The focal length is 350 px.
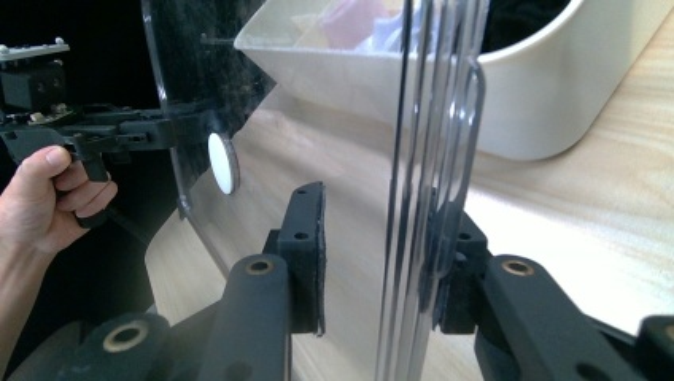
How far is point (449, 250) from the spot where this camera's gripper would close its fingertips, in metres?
0.040

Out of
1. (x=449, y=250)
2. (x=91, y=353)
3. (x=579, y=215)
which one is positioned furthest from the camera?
(x=579, y=215)

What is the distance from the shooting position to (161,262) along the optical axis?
0.341 meters

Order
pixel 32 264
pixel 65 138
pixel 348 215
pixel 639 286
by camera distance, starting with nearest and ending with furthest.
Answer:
pixel 639 286
pixel 348 215
pixel 65 138
pixel 32 264

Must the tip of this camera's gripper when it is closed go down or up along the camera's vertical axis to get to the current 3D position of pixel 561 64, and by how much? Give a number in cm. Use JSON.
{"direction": "up", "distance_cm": 5.1}

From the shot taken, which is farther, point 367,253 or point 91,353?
point 367,253

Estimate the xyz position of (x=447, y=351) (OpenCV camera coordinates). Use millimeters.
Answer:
(48, 70, 148)

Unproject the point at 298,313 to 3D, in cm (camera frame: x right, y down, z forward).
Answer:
(-0.9, 2.8, 7.9)

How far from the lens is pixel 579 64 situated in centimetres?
12.6

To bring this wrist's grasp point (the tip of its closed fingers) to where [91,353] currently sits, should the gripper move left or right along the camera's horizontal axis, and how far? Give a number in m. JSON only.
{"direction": "left", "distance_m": 0.046}

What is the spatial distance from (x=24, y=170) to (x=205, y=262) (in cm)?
15.0

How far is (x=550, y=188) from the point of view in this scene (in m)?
0.158

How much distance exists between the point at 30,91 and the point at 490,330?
0.360 metres

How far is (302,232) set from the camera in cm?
8.0

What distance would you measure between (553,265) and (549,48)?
0.086m

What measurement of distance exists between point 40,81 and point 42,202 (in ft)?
0.328

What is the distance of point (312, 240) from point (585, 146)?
14.9cm

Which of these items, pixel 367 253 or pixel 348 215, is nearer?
pixel 367 253

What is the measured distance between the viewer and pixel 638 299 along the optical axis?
0.122 m

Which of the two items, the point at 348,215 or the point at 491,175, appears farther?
the point at 348,215

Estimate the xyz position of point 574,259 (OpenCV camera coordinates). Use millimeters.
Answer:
(97, 29, 139)

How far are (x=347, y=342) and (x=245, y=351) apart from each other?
141 millimetres

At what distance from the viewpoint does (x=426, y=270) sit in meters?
0.079

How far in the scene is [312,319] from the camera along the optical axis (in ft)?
0.260

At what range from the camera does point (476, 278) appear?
0.075 metres

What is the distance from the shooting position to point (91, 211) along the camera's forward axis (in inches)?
12.62

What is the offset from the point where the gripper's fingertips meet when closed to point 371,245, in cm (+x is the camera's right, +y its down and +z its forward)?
(1.1, 2.6, 8.8)
